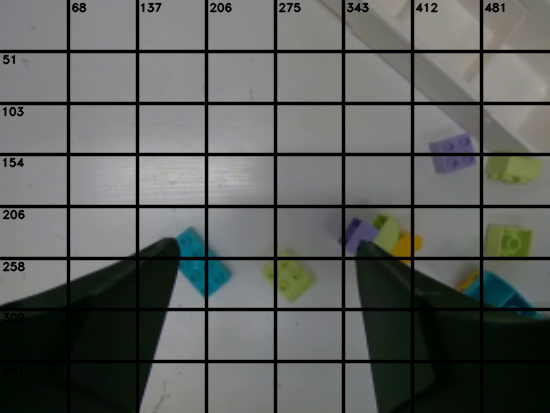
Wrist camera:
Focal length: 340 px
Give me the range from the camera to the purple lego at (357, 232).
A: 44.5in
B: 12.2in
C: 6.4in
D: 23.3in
B: 12.2in
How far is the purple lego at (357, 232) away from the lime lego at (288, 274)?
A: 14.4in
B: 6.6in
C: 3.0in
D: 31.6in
C: 3.0in
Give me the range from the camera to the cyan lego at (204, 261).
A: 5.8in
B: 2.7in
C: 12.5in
C: 12.5in
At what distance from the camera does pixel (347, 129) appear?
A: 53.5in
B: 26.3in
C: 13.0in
C: 13.0in
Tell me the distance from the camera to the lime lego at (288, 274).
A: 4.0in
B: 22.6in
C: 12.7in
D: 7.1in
C: 12.7in
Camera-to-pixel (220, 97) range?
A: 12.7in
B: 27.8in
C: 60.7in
A: 12.7in
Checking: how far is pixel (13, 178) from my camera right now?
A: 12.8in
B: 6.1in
A: 12.8in
